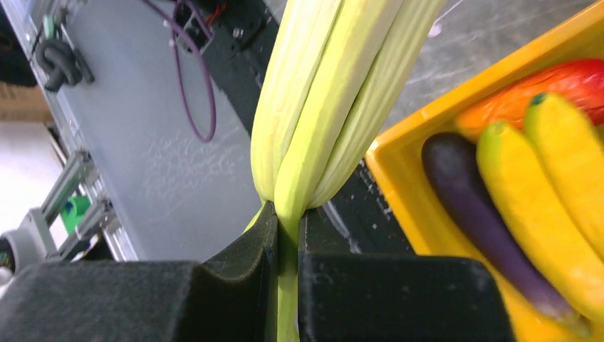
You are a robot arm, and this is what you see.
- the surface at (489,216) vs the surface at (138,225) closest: surface at (489,216)
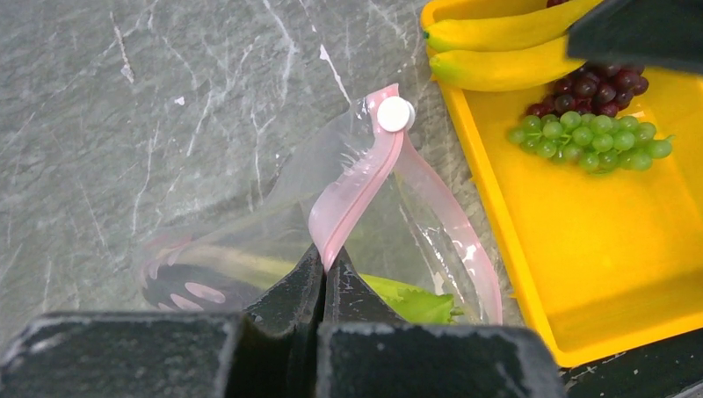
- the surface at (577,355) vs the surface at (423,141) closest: surface at (577,355)
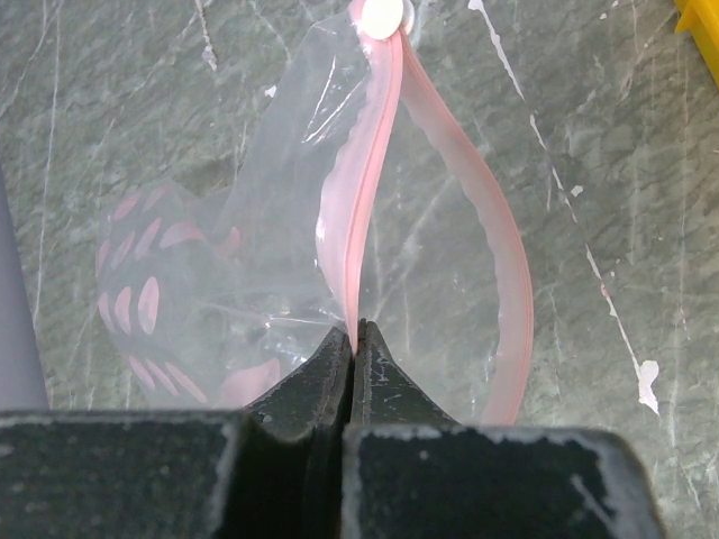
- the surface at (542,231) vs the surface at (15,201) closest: surface at (542,231)
